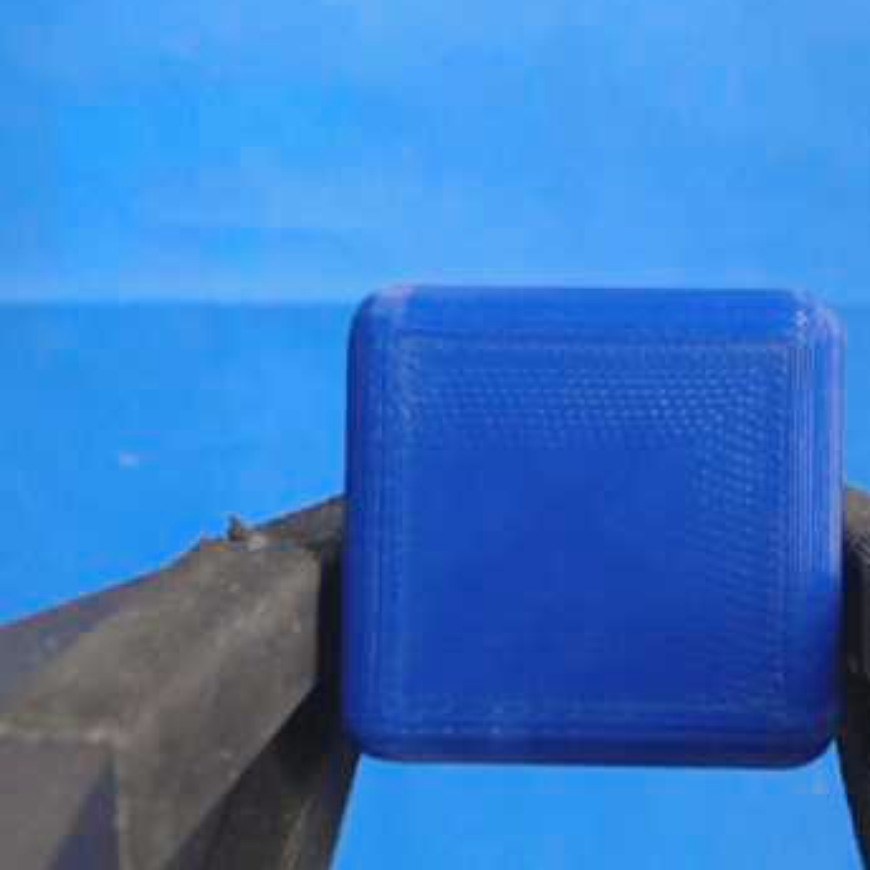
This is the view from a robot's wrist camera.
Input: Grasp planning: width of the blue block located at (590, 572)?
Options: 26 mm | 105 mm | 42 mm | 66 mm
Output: 42 mm
